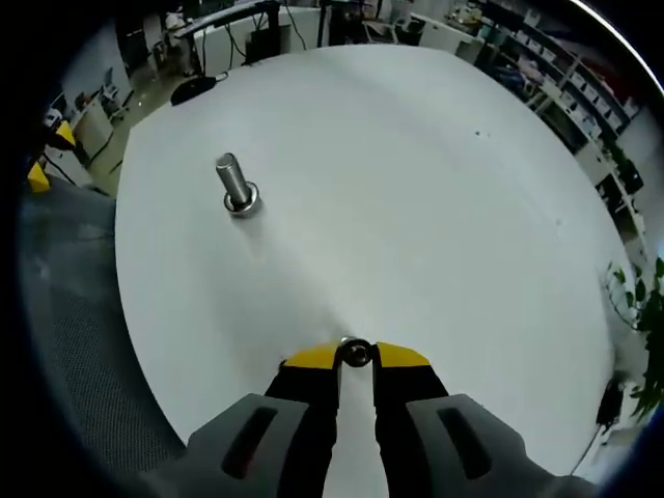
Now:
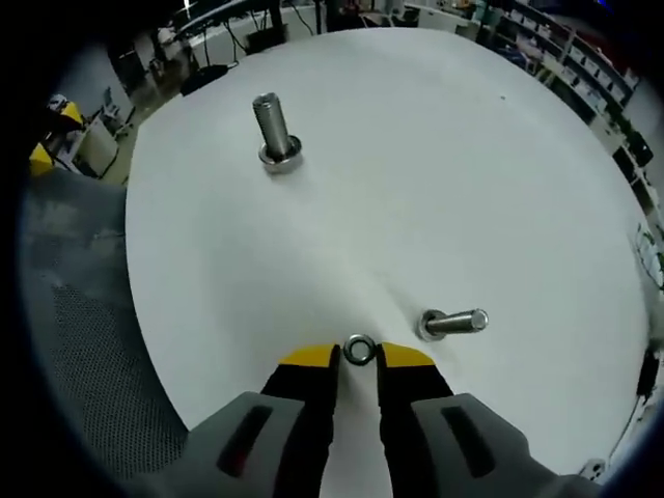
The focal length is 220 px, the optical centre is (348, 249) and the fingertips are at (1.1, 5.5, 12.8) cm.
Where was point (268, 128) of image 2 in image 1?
[229, 183]
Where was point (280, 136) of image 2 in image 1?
[240, 189]
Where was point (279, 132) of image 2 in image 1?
[239, 185]
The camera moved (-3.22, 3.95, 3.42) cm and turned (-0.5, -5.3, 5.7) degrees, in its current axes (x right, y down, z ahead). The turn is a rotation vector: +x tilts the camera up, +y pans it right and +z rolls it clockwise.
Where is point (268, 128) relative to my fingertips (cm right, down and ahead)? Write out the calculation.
Same point in image 1: (229, 183)
Lens distortion: too large to triangulate
Estimated depth ≈ 13.4 cm
Right of the camera ≈ -5.8 cm
Down from the camera ≈ -8.8 cm
From the fingertips = (right, down, depth) - fingertips = (-5.8, -8.8, 13.4) - (1.1, 5.5, 12.8) = (-6.9, -14.3, 0.6) cm
Between the fingers? no
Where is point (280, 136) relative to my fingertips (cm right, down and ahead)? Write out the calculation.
Same point in image 1: (240, 189)
Lens distortion: too large to triangulate
Estimated depth ≈ 14.4 cm
Right of the camera ≈ -5.1 cm
Down from the camera ≈ -8.5 cm
From the fingertips = (right, down, depth) - fingertips = (-5.1, -8.5, 14.4) - (1.1, 5.5, 12.8) = (-6.2, -14.0, 1.6) cm
Between the fingers? no
